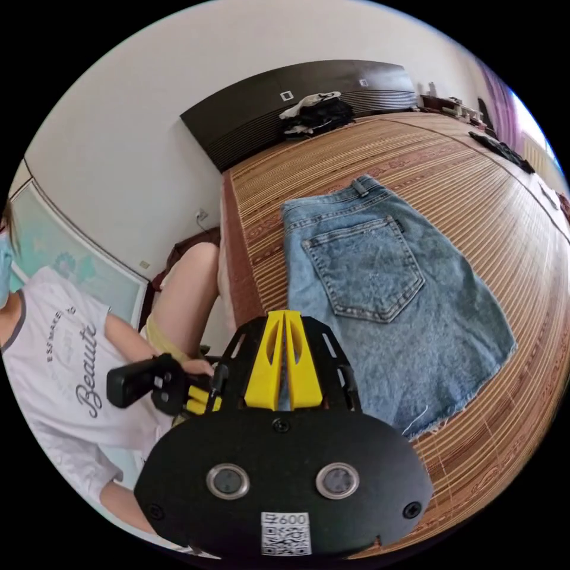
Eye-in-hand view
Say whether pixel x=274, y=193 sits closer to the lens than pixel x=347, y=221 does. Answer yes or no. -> no
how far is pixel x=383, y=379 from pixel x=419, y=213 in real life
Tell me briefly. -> Looks like 36 centimetres.
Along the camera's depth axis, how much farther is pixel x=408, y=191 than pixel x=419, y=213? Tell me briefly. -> The gap is 7 centimetres.
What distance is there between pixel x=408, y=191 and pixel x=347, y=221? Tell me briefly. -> I get 25 centimetres.
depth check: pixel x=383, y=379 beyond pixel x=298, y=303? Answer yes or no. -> no
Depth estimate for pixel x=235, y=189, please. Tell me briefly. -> Maybe 77 centimetres.
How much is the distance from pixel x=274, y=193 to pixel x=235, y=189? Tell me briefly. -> Close to 33 centimetres.
